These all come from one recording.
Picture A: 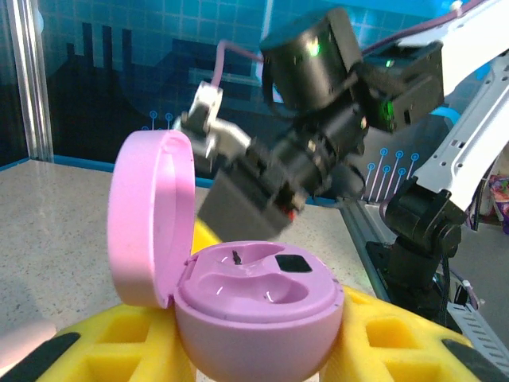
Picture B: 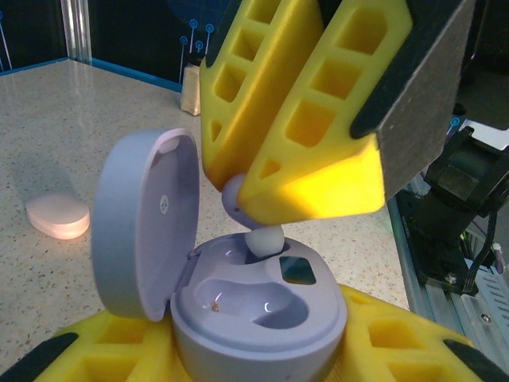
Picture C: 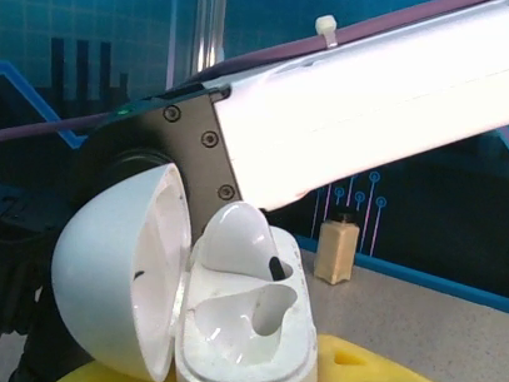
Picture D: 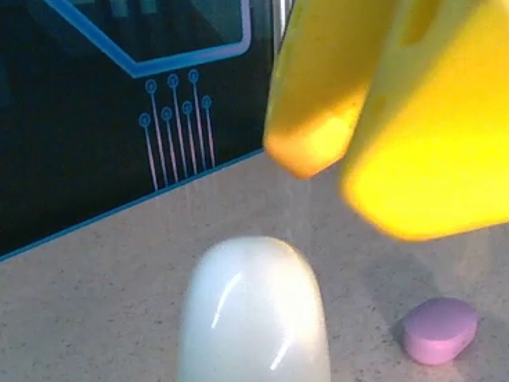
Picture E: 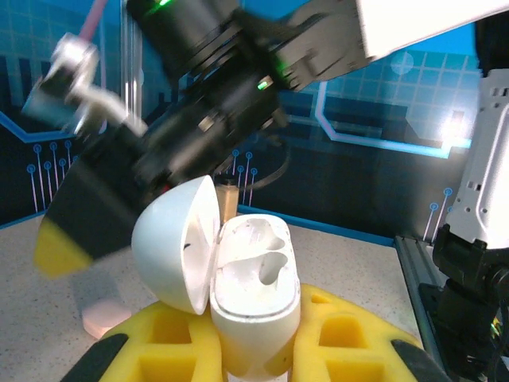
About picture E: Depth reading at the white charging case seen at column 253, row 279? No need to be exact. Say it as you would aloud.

three inches

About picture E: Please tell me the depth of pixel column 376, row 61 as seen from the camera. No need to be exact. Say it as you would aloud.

twenty-six inches

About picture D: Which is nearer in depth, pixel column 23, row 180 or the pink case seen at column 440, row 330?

the pink case seen at column 440, row 330

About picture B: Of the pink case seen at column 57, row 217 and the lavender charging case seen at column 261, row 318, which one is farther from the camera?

the pink case

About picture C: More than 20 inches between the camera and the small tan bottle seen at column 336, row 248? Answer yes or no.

yes

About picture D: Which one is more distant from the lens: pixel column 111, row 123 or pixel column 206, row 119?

pixel column 206, row 119

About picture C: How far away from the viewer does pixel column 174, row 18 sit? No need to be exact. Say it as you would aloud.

thirty-three inches

